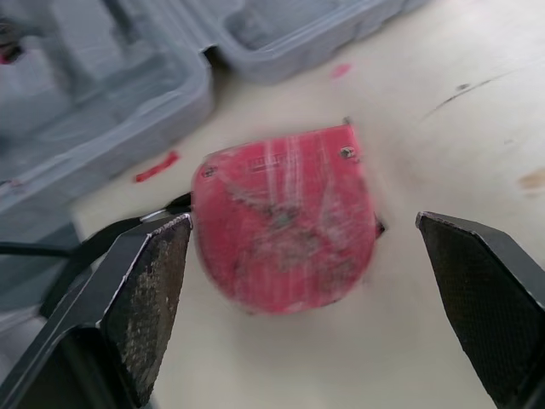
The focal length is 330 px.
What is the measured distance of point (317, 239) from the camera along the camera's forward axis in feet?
0.321

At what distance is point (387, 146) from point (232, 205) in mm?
61

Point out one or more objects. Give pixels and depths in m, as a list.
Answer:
- tape measure (286, 227): 0.099 m

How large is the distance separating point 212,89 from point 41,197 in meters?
0.074

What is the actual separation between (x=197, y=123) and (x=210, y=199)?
3.8cm

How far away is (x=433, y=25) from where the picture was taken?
0.450 ft

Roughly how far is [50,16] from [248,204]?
0.125 meters

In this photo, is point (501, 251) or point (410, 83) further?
point (410, 83)

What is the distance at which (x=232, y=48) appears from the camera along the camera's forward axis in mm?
121

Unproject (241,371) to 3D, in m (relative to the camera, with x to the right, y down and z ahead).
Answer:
(-0.010, 0.050, 0.099)

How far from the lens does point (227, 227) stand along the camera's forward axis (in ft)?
0.328

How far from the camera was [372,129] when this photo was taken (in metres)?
0.125

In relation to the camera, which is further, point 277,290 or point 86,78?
point 86,78

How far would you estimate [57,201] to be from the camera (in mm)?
116

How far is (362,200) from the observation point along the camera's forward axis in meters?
0.100

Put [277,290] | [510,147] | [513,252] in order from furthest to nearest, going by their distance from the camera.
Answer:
[510,147] → [277,290] → [513,252]

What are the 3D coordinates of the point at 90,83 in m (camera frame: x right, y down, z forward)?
(-0.072, -0.048, 0.131)

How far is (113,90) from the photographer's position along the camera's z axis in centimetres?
13.1
